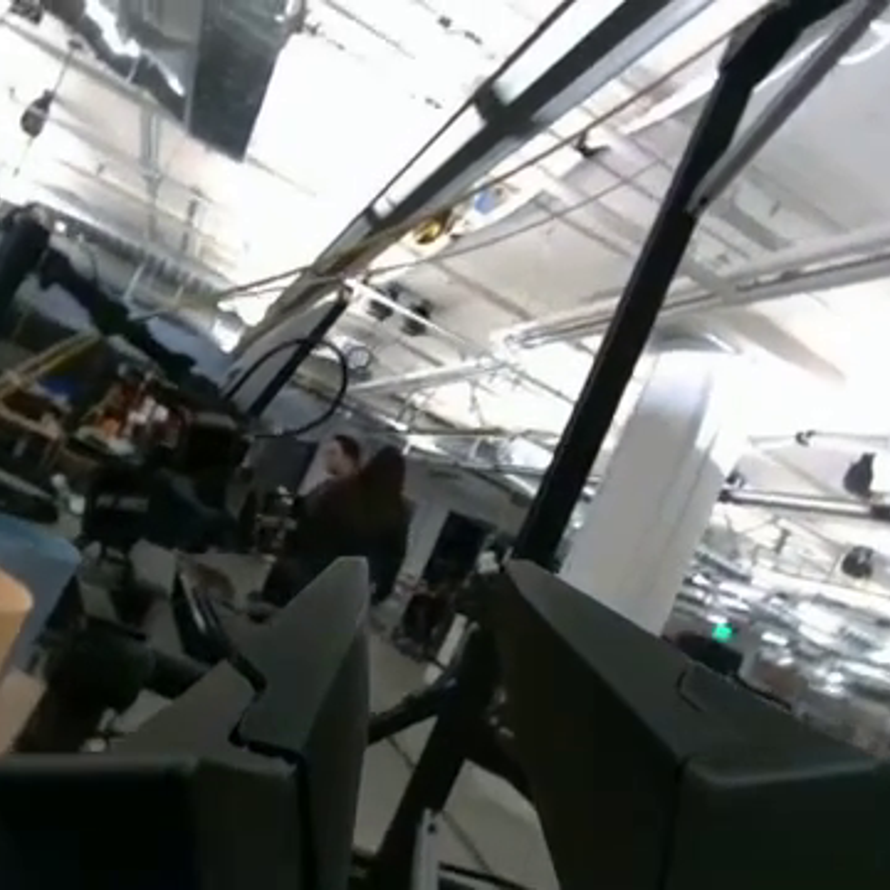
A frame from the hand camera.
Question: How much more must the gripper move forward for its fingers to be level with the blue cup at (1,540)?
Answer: 33.2 cm

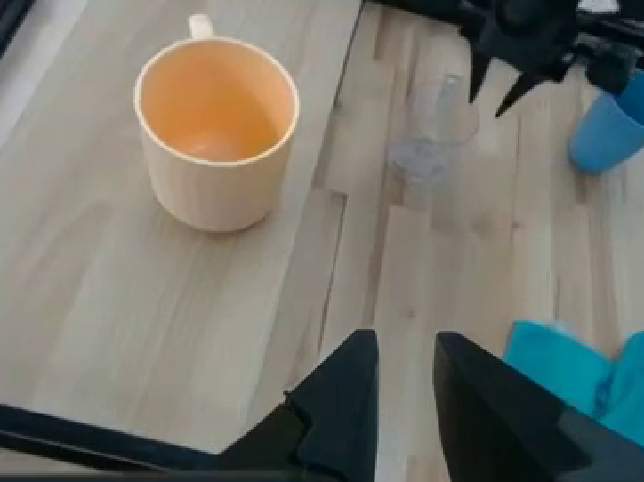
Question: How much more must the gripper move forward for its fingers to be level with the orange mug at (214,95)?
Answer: 25.8 cm

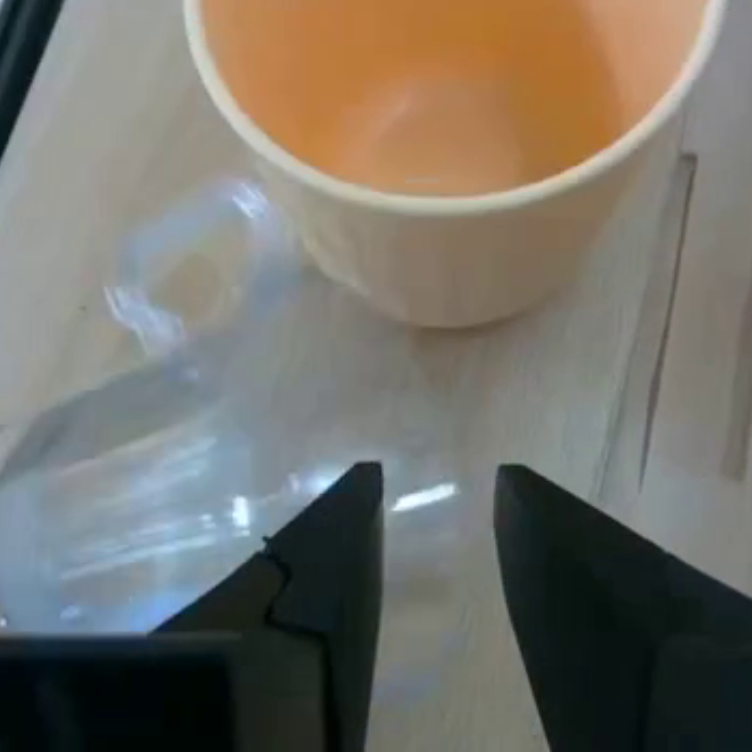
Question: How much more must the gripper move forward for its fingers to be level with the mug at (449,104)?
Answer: 9.3 cm

